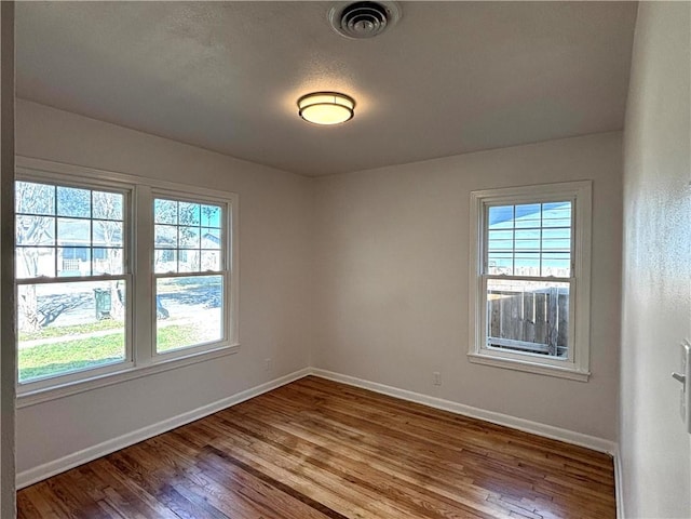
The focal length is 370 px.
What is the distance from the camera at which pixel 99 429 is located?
112 inches

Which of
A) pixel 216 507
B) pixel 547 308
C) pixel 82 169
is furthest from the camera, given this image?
pixel 547 308

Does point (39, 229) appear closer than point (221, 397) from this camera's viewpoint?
Yes

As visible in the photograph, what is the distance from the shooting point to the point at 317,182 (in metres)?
4.74

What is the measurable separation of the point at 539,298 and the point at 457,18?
8.37 ft

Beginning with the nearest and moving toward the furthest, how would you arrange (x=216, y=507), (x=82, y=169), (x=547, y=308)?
(x=216, y=507) < (x=82, y=169) < (x=547, y=308)

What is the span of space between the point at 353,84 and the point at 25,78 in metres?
1.88

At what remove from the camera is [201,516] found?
220cm

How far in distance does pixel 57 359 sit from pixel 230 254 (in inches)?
64.5

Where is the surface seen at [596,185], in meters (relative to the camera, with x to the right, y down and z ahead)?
(2.01, -0.59, 2.97)

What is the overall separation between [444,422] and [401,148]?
2.56m

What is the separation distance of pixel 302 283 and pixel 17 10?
356 centimetres

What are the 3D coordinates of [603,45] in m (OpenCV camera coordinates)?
(1.21, -1.00, 1.74)

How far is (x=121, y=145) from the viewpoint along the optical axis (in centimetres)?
294

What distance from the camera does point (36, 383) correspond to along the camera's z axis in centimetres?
254

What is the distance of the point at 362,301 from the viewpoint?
14.3ft

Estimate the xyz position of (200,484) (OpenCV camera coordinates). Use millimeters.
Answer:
(-976, 1514, 2490)

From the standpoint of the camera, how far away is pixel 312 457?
9.27ft

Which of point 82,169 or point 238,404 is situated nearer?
point 82,169

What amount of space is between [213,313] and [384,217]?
6.84 ft

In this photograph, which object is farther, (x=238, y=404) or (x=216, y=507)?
(x=238, y=404)

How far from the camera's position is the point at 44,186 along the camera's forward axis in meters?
2.59

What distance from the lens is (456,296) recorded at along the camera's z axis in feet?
12.0
